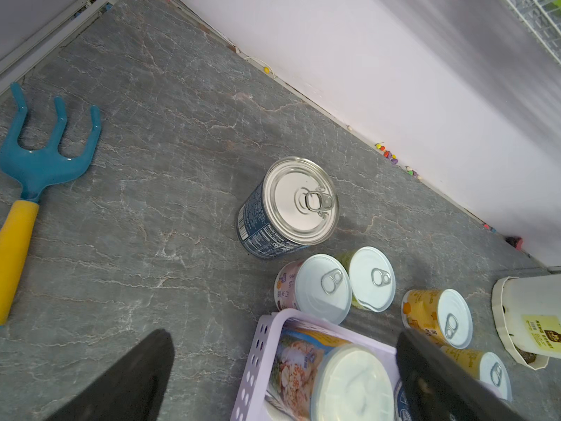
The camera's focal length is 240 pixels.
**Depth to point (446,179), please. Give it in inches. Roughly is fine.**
20

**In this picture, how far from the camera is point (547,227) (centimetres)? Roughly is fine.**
55

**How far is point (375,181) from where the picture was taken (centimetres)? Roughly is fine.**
44

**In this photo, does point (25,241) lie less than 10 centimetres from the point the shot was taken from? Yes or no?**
No

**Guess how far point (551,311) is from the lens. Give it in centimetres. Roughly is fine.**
41

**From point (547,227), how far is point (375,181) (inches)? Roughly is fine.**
18

